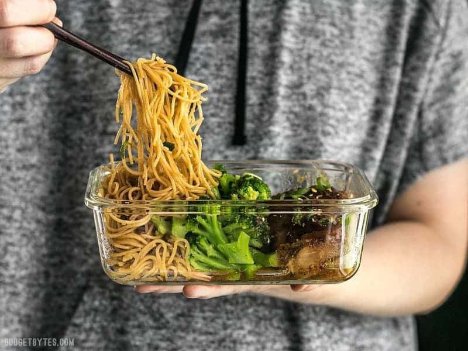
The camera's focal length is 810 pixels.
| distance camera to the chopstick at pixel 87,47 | 54.0 cm |
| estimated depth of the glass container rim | 53.9 cm |
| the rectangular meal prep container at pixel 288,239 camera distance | 54.6 cm |
